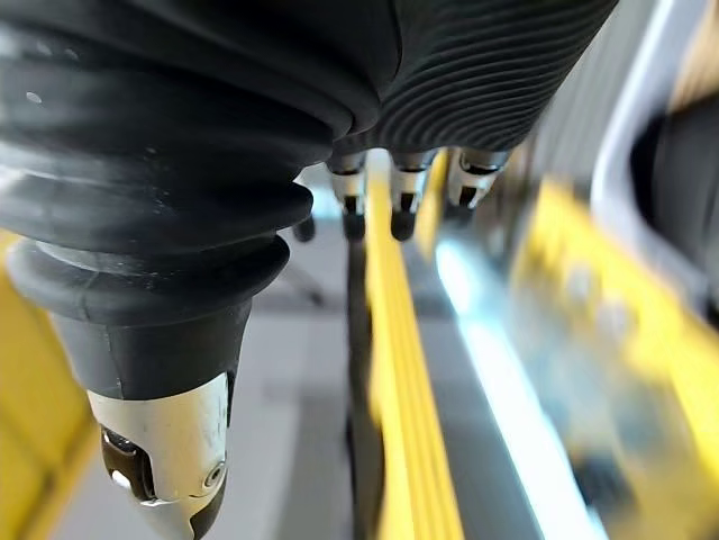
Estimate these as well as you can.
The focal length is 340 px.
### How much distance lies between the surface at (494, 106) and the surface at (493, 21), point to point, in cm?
~2.6 cm

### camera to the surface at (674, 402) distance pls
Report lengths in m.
~0.542 m

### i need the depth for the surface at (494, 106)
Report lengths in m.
~0.092 m

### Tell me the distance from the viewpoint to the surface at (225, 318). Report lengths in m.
~0.067 m

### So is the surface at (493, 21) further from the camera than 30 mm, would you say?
yep

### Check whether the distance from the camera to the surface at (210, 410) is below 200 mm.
yep

